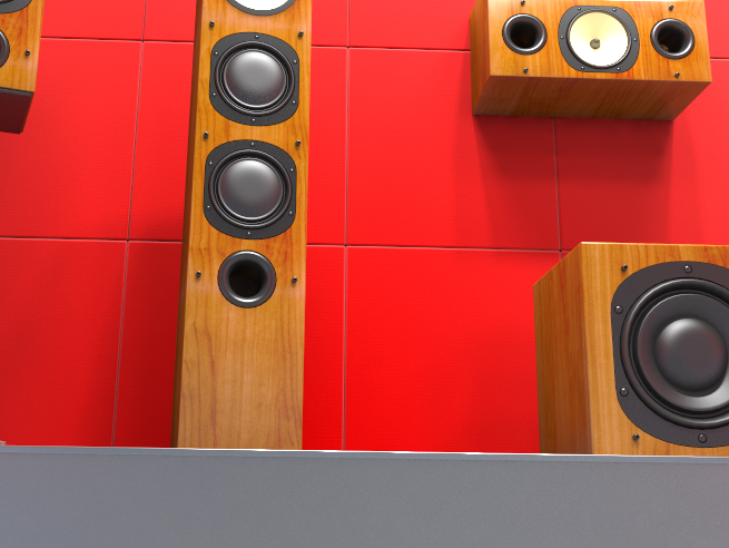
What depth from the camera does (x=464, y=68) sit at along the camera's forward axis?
2393mm

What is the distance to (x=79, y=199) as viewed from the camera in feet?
7.40

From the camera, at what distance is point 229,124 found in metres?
1.73

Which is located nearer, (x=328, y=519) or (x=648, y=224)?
(x=328, y=519)

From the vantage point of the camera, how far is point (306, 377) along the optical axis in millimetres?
2204

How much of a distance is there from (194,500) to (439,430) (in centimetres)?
92

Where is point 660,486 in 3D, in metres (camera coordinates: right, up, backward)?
(0.41, -0.30, -1.41)

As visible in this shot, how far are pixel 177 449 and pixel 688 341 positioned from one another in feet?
2.77

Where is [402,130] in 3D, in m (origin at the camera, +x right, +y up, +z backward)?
(0.09, 0.34, -2.34)

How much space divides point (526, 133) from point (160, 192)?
881 millimetres

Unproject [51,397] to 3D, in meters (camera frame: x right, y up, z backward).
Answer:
(-0.68, -0.27, -2.15)

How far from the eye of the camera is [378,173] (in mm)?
2318

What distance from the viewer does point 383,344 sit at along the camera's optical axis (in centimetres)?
223

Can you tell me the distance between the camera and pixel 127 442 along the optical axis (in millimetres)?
2144

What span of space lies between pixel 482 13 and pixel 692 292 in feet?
2.93

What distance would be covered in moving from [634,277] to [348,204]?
817mm

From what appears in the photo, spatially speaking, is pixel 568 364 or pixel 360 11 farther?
pixel 360 11

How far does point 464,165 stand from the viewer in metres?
2.34

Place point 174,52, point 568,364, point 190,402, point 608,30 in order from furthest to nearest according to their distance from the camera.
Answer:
point 174,52
point 608,30
point 568,364
point 190,402

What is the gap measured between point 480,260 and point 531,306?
0.51ft

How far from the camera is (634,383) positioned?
162 cm

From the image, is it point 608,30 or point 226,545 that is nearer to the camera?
point 226,545

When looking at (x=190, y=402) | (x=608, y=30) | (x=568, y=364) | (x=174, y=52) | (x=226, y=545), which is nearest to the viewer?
(x=226, y=545)
